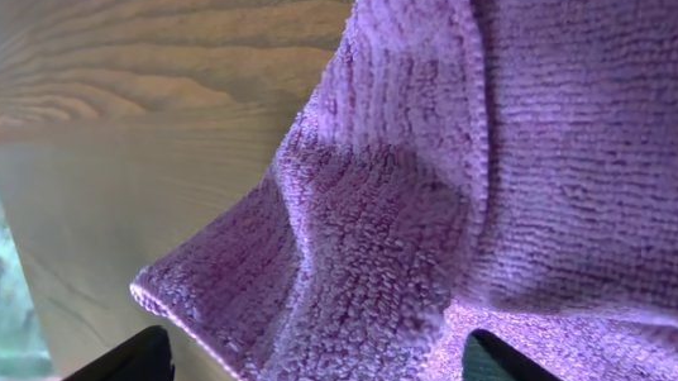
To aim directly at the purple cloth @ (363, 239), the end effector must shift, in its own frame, up.
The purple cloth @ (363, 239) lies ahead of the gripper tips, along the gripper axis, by 16 mm.
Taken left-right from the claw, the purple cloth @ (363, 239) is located 12 mm to the right.
